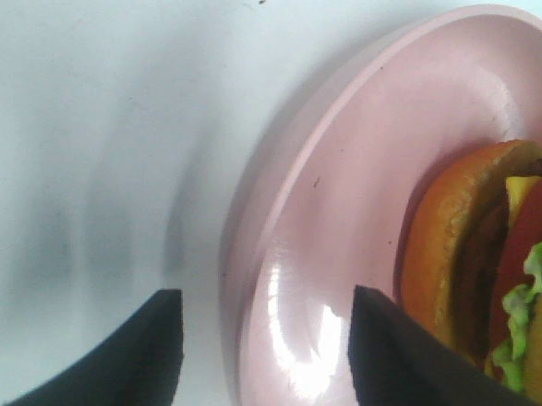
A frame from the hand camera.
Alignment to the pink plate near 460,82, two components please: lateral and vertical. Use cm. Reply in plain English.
Depth aside, aligning with the pink plate needs a move of 8.4cm right and 5.0cm up.
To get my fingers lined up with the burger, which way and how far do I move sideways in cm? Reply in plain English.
The lateral offset of the burger from the gripper fingertips is 7.7cm right.
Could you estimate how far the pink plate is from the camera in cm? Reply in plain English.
The pink plate appears at a camera distance of 19.6cm.
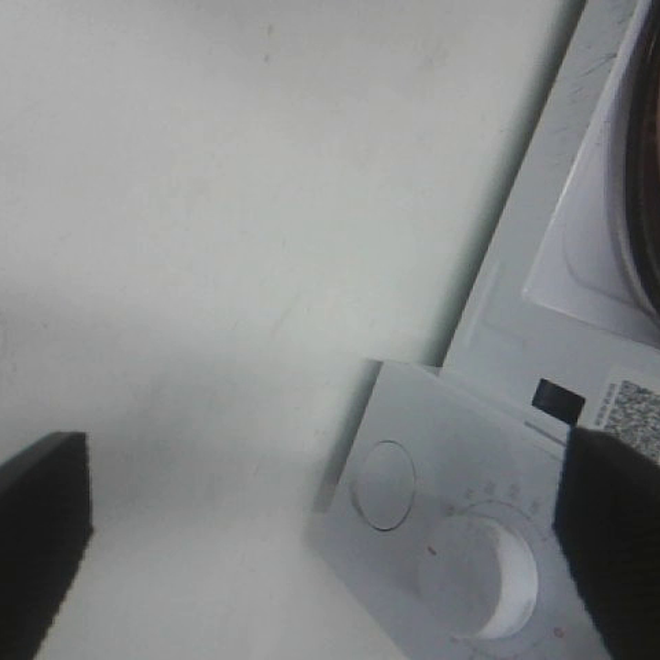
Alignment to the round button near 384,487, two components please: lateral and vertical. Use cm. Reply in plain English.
Depth aside, aligning with the round button near 384,487 needs a move of 2.7cm right and 10.2cm down.
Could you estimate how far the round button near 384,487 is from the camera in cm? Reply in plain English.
The round button near 384,487 appears at a camera distance of 28.7cm.
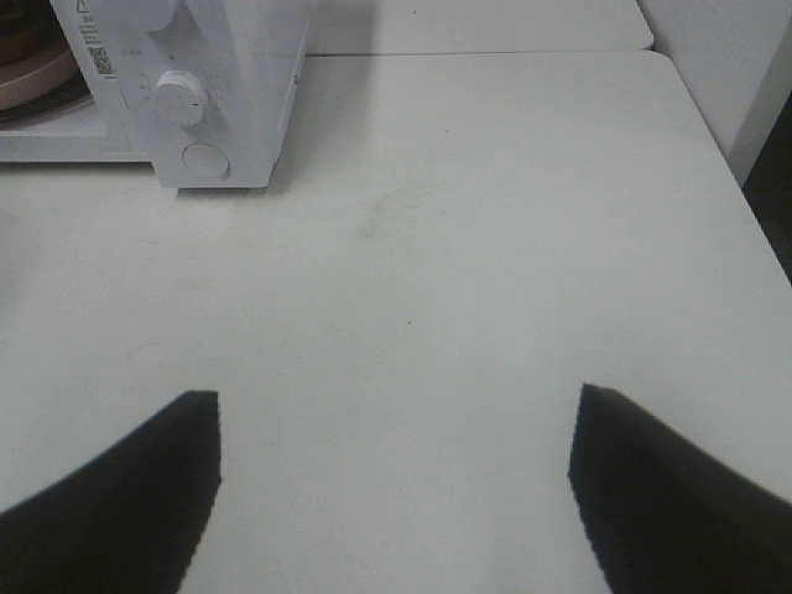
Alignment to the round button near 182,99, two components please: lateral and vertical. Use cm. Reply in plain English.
Depth aside, aligning with the round button near 182,99 needs a move of 14.6cm left and 2.9cm up.
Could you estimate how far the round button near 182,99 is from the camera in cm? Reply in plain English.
The round button near 182,99 appears at a camera distance of 44.6cm.
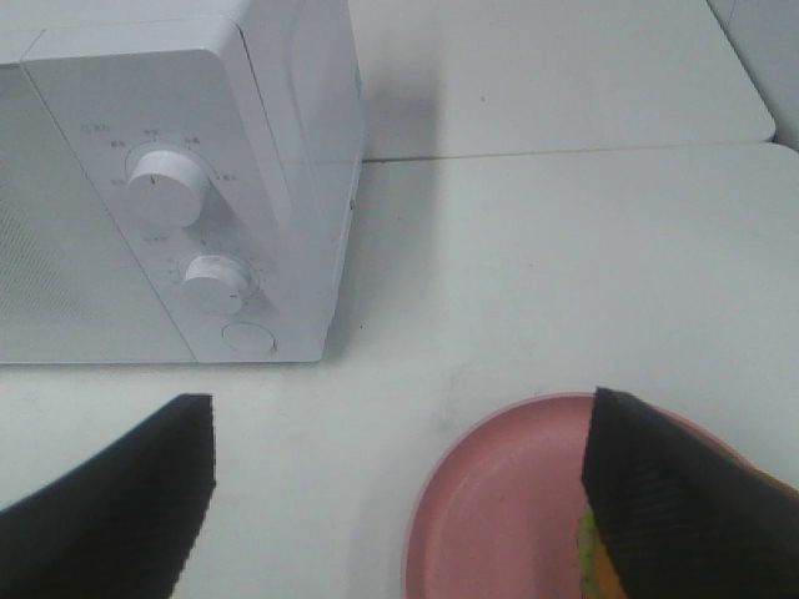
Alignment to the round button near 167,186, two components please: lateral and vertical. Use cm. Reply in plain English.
Depth aside, aligning with the round button near 167,186 needs a move of 11.0cm left and 0.3cm up.
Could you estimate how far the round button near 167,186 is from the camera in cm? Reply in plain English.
The round button near 167,186 appears at a camera distance of 30.8cm.
